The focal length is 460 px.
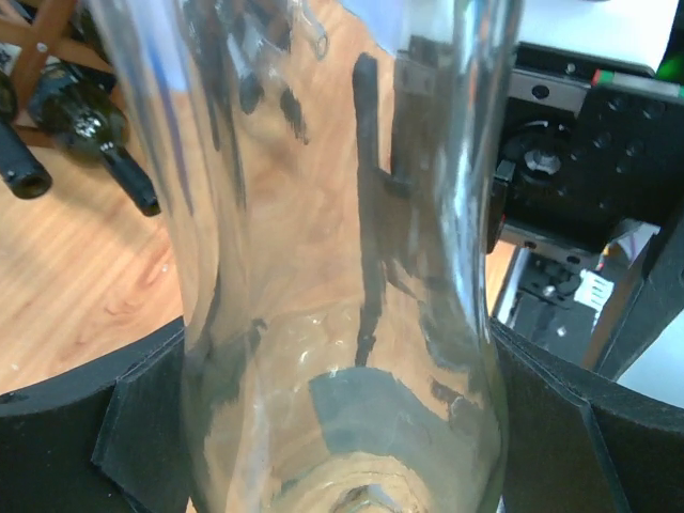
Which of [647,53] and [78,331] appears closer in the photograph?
[647,53]

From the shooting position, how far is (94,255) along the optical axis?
50.4 cm

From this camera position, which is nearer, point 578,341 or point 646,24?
point 646,24

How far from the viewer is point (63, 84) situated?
45.5 centimetres

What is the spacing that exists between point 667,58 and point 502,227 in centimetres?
12.3

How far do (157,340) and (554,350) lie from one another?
51.8cm

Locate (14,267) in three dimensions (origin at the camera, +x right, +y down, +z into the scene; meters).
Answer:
(-0.343, 0.012, 0.485)

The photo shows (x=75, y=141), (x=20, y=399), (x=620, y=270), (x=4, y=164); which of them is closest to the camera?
(x=20, y=399)

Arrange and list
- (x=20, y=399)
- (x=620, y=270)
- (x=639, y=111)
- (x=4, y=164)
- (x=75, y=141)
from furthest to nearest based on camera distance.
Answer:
(x=620, y=270) → (x=75, y=141) → (x=4, y=164) → (x=639, y=111) → (x=20, y=399)

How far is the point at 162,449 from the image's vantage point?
0.103m

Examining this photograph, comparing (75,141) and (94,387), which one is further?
(75,141)

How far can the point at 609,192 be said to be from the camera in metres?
0.166

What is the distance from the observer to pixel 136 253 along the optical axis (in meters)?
0.513

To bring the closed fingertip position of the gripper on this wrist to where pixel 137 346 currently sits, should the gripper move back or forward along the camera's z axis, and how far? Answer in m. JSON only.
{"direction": "back", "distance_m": 0.043}

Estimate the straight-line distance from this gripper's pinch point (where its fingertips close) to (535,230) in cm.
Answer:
10.9

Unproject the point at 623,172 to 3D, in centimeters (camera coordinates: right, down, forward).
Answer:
(9.7, -2.9, 15.6)

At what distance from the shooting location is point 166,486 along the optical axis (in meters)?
0.104

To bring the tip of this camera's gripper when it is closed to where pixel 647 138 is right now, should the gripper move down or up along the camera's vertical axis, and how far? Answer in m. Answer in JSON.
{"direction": "up", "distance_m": 0.057}

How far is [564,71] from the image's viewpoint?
6.08 inches

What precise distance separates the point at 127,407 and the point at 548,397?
0.081 metres

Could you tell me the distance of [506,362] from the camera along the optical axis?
11.4 cm

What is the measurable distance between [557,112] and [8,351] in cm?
51.4

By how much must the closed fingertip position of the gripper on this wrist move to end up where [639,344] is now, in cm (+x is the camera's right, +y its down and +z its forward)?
(9.7, 0.9, 0.1)

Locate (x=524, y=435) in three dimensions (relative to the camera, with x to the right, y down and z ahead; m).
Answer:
(0.041, 0.040, 0.102)

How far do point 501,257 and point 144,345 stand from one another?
541mm

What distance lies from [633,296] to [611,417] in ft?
0.320

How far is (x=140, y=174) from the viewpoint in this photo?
0.455 metres
